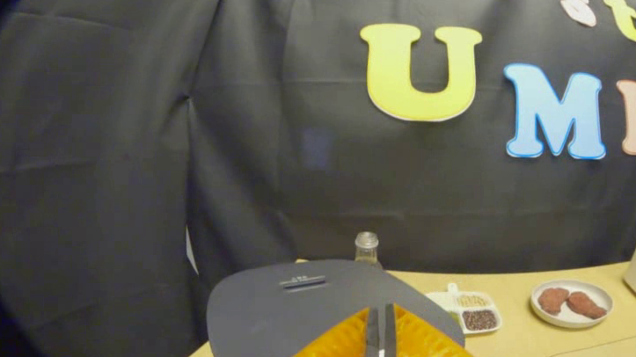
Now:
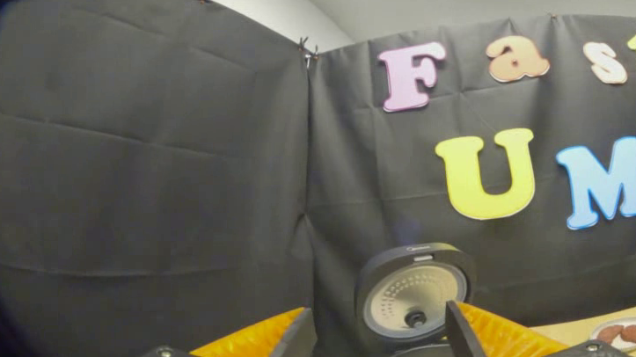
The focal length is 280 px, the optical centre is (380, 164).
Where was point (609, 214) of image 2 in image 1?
[555, 149]
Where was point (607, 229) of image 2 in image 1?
[551, 167]
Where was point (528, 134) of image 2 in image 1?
[476, 36]
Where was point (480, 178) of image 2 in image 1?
[410, 71]
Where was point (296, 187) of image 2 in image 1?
[185, 68]
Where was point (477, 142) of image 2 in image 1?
[413, 32]
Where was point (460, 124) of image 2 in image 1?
[397, 13]
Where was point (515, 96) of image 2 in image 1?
[469, 1]
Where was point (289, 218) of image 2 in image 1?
[169, 104]
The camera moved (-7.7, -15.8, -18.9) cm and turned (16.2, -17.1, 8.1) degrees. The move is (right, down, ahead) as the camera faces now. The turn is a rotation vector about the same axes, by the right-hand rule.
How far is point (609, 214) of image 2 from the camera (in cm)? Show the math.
In image 1: (555, 149)
Lens distortion: too large to triangulate
Depth by eye ≈ 72.3 cm
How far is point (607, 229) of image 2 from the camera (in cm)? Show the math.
In image 1: (551, 167)
Lens distortion: too large to triangulate
Depth by eye ≈ 71.8 cm
